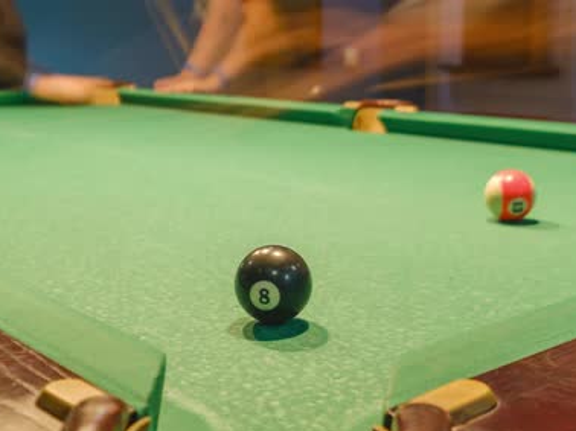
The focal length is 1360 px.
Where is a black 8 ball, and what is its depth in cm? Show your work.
Pixel: (273, 284)
Opposite edges: (272, 323), (275, 245)
Size in pixels = sqrt((275 - 272)^2 + (323 - 245)^2) = 78 px
True size: about 5.7 cm
Depth = focal length * true size / size in pixels = 1360 * 5.7 / 78 = 99.4 cm
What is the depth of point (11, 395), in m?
0.84
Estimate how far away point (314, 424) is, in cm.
87.5
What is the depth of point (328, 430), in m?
0.87
